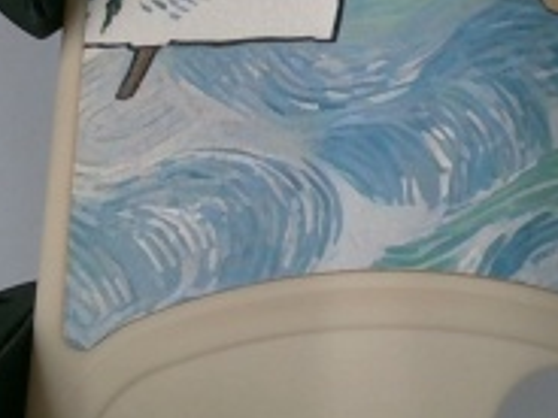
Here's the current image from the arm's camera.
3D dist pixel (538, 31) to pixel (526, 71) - 6 mm.
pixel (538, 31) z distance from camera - 81 mm.
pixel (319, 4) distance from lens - 84 mm.
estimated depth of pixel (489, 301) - 66 mm.
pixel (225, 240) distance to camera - 67 mm.
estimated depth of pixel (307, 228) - 68 mm.
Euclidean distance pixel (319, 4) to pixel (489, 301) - 42 mm.
